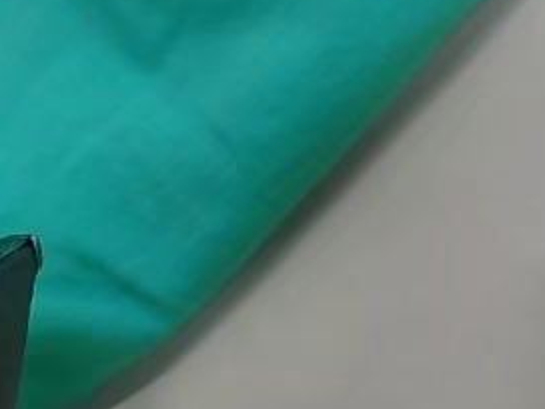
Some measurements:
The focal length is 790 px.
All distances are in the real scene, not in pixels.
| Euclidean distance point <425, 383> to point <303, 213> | 3 centimeters |
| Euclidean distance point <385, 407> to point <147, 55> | 6 centimeters |
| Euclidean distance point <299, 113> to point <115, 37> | 3 centimeters |
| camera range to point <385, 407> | 11 centimeters |
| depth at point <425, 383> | 11 centimeters |
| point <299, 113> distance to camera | 10 centimeters |
